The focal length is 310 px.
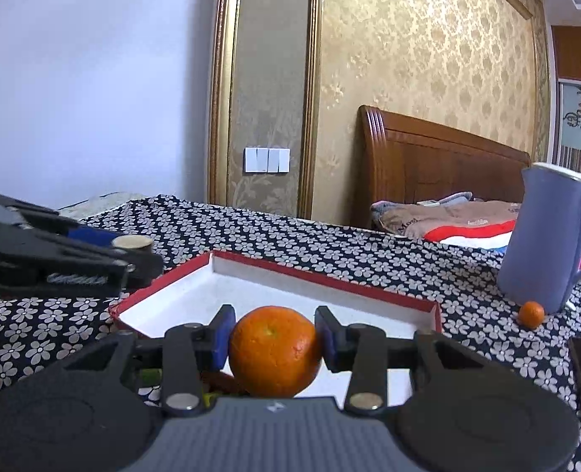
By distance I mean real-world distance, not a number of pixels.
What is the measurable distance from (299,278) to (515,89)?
2.452 meters

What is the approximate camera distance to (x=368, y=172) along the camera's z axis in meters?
1.266

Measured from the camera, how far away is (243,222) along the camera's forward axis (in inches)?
27.42

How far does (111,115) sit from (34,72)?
35.6 centimetres

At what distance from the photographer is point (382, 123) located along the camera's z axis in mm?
1267

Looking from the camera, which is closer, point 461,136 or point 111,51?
point 111,51

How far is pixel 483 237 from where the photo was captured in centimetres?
109.9

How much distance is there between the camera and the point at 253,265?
42.2cm

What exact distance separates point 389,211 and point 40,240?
1.189 meters

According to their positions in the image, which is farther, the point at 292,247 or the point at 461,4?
the point at 461,4

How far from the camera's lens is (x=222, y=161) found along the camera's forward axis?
3.458 feet

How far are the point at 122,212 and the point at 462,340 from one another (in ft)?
2.493

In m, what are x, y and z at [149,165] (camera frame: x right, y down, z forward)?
(-0.513, -0.259, 1.040)

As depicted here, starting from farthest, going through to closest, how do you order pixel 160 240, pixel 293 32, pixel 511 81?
pixel 511 81, pixel 293 32, pixel 160 240

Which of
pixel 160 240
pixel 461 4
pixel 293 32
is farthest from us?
pixel 461 4

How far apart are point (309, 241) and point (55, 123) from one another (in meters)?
0.941

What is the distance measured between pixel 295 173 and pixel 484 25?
1.772 m

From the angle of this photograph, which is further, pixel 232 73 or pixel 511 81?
pixel 511 81

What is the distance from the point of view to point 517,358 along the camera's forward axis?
281 millimetres

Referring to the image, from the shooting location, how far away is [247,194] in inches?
45.15

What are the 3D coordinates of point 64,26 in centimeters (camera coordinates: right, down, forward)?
(-76.7, -73.1, 67.8)

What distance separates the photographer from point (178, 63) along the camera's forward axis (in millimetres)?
963

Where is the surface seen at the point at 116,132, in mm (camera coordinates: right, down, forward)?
(-610, -369, 938)
